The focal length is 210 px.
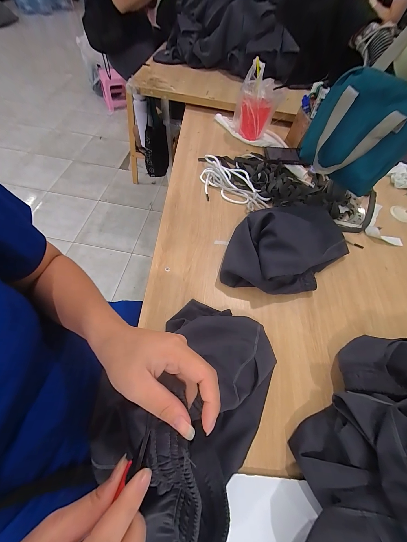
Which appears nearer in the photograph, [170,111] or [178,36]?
[178,36]

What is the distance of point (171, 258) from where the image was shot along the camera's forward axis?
0.487 m

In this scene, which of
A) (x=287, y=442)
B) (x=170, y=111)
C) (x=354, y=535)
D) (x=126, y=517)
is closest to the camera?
(x=126, y=517)

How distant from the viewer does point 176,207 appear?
0.565m

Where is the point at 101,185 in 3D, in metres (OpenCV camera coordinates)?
(-0.823, -0.691, 1.650)

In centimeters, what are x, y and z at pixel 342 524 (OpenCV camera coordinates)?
(16.7, 30.4, 24.7)

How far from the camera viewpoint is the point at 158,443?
176 mm

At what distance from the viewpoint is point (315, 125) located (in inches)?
18.38

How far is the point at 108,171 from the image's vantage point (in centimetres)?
174.5

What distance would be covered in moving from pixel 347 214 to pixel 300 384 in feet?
1.601

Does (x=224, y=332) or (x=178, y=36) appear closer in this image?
(x=224, y=332)

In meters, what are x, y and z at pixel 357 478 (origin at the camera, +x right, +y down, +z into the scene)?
(0.204, 0.276, 0.273)

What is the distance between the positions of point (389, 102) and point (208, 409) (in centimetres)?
55.7

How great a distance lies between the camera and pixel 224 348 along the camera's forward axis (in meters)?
0.333

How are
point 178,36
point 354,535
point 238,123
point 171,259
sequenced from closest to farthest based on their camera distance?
1. point 354,535
2. point 171,259
3. point 238,123
4. point 178,36

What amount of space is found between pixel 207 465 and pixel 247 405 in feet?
0.322

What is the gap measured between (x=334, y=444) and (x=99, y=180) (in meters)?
2.024

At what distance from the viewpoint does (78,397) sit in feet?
0.993

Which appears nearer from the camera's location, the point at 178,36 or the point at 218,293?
the point at 218,293

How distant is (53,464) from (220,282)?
38.1 centimetres

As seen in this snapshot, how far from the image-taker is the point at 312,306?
449mm

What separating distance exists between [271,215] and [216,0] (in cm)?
99.4

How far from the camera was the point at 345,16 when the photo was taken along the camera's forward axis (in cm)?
47.5
